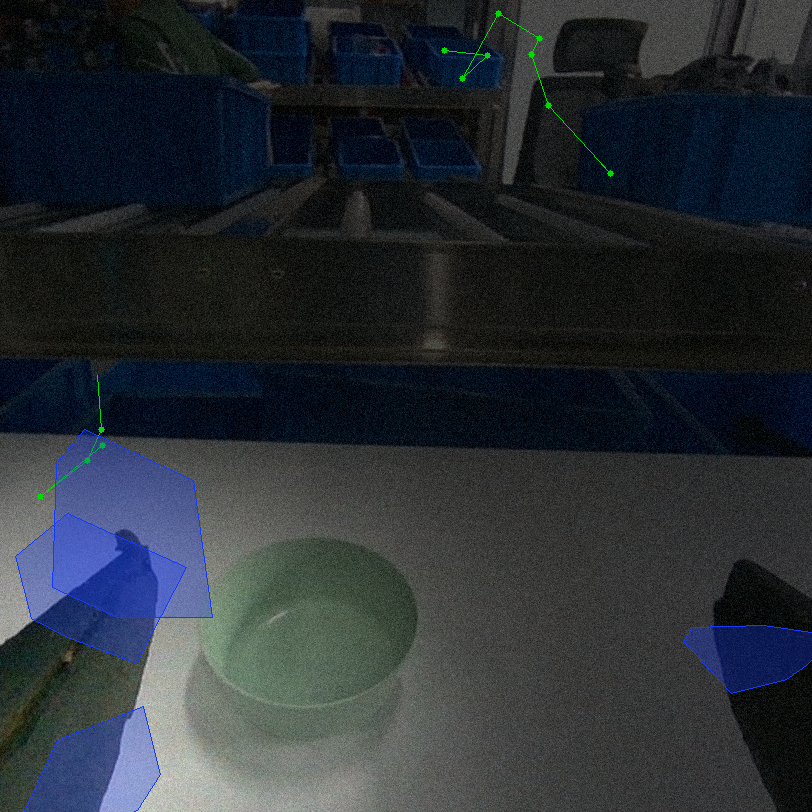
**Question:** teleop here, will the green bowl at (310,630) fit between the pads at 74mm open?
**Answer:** No

